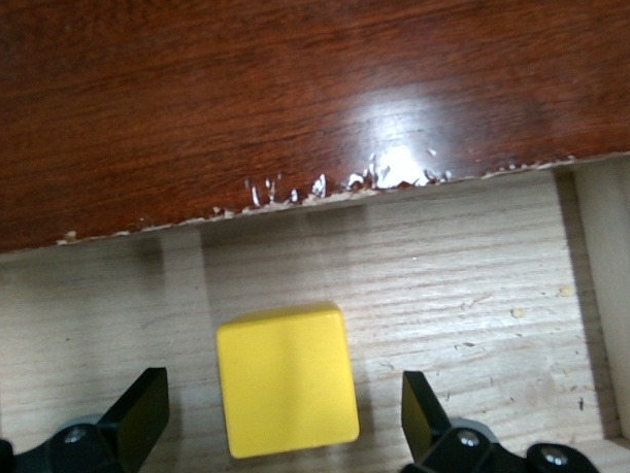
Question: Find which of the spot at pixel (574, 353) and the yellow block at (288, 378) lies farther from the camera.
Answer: The spot at pixel (574, 353) is farther.

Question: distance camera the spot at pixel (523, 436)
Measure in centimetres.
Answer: Depth: 19.5cm.

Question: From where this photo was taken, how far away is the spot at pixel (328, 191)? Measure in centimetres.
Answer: Roughly 11.7cm from the viewpoint.

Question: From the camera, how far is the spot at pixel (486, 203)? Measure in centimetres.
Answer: Around 20.3cm.

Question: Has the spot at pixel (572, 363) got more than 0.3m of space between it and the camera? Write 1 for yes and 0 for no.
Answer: 0

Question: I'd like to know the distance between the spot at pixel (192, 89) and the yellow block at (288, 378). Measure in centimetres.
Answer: I get 10.6cm.

